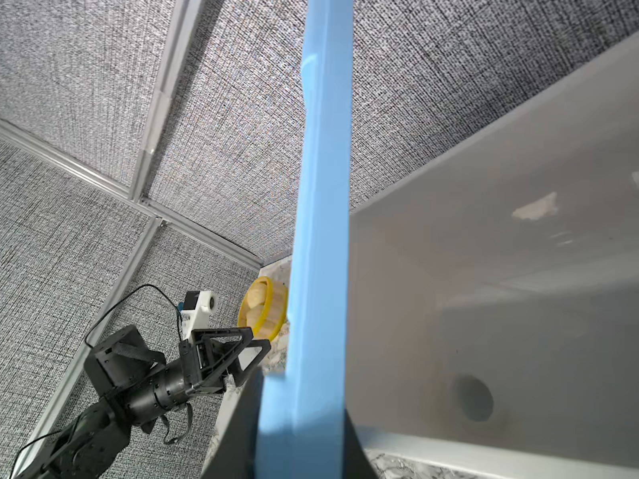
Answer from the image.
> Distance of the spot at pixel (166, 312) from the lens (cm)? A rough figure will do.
about 79 cm
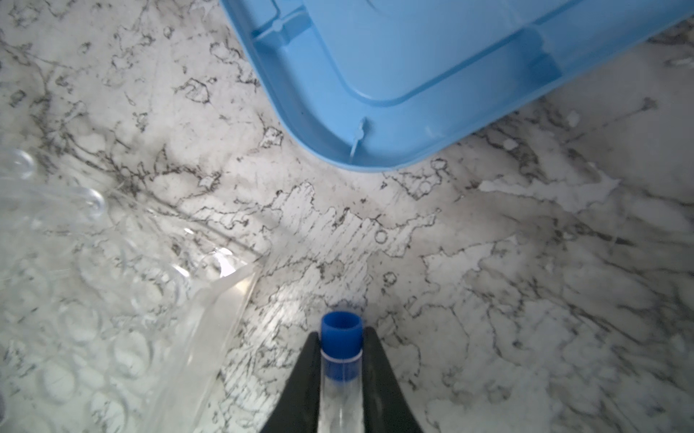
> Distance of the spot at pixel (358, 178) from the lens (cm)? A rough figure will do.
about 10 cm
